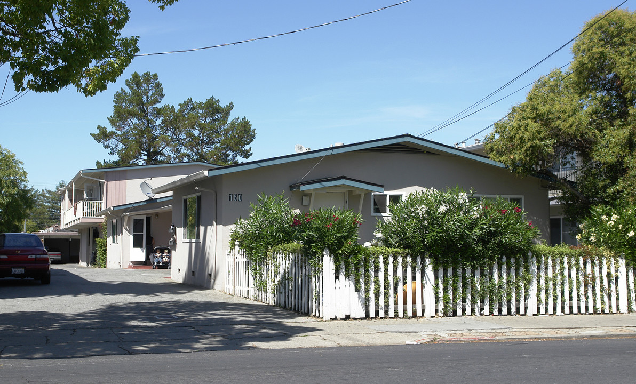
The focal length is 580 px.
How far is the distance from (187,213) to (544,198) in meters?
11.3

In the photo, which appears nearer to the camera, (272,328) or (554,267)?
(272,328)

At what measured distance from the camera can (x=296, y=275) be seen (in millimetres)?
11242

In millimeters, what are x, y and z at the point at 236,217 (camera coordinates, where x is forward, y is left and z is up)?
(15023, 2136, -661)

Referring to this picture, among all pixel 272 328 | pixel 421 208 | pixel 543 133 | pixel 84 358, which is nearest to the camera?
pixel 84 358

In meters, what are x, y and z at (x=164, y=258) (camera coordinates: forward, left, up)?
(26.83, 7.17, -3.09)

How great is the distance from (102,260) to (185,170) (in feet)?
22.8

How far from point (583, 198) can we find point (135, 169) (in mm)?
24489

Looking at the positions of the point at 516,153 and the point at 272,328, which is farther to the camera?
the point at 516,153

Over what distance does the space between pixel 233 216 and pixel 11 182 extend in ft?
92.3

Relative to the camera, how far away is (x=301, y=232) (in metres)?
10.9

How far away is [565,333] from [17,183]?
121 ft

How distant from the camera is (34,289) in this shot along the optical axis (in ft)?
48.5

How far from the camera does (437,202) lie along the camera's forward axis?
10.9 m

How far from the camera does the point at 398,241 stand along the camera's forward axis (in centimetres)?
1113

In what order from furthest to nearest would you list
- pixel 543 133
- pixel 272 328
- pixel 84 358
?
pixel 543 133 > pixel 272 328 > pixel 84 358

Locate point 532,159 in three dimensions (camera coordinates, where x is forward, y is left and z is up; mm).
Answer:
(15172, -5657, 850)

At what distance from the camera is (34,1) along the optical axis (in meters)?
9.50

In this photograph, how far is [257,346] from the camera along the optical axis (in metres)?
7.98

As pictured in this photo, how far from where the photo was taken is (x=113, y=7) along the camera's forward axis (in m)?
10.9

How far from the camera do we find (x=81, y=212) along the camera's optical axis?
1368 inches

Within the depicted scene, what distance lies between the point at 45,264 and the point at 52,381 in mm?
11042
